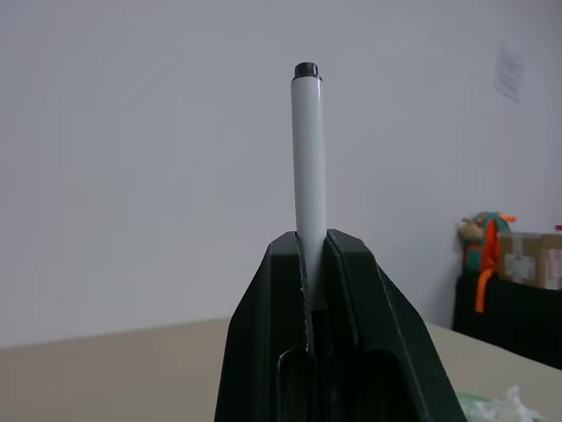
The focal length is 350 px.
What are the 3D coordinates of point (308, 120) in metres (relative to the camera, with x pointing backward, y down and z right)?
(-0.088, -0.024, 0.007)

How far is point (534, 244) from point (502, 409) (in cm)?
67.4

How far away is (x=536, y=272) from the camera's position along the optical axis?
0.92m

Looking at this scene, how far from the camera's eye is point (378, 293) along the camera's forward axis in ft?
0.21

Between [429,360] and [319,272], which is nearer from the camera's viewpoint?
[429,360]

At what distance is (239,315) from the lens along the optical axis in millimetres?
66

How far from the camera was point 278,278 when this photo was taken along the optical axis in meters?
0.07

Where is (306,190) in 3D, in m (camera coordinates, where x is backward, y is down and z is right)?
(-0.089, -0.006, 0.006)

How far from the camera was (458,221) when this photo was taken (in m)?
1.15

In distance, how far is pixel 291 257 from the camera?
0.240 ft

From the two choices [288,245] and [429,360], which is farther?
[288,245]

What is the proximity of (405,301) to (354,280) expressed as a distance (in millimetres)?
10

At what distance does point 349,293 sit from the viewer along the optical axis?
0.07 m

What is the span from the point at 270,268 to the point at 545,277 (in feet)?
3.58

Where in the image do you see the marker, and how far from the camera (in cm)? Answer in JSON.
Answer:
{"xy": [309, 176], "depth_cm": 8.9}

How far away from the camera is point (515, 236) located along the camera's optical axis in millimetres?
978

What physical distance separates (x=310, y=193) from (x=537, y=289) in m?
1.09
